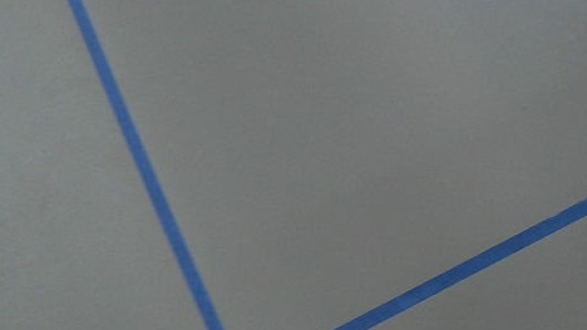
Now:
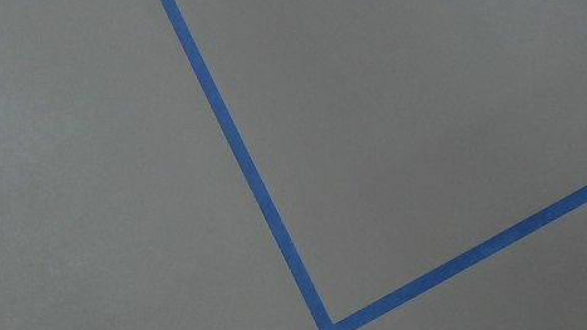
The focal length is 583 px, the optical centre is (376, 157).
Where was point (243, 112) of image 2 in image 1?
[164, 150]
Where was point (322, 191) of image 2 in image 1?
[241, 236]
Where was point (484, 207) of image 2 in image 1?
[405, 257]
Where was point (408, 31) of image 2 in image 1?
[337, 73]
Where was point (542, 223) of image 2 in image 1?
[462, 276]
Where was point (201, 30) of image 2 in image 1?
[124, 63]
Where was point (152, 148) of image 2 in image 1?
[66, 185]
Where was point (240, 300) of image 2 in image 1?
out of view
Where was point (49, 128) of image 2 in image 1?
out of view
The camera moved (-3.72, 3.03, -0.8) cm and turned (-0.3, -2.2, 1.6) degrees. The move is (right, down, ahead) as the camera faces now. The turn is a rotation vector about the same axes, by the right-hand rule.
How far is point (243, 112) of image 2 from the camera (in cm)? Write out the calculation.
Match in image 1: (164, 150)
Lens distortion: small
Corrected for the turn = (164, 150) rotated by (0.3, 2.2, -1.6) degrees = (189, 153)
Parallax in x = 189 - 243 = -54 px
Pixels from centre = 189 - 376 = -187 px
Depth = (focal length * move right - pixels from centre * move ahead) / parallax = (583 * (-3.72) - (-187) * (-0.8)) / (-54) = (-2168.76 - 149.6) / (-54) = -2318.36 / (-54) = 42.9 cm
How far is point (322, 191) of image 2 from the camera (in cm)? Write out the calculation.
Match in image 1: (241, 236)
Lens distortion: small
Corrected for the turn = (241, 236) rotated by (0.3, 2.2, -1.6) degrees = (267, 236)
Parallax in x = 267 - 322 = -55 px
Pixels from centre = 267 - 376 = -109 px
Depth = (focal length * move right - pixels from centre * move ahead) / parallax = (583 * (-3.72) - (-109) * (-0.8)) / (-55) = (-2168.76 - 87.2) / (-55) = -2255.96 / (-55) = 41.0 cm
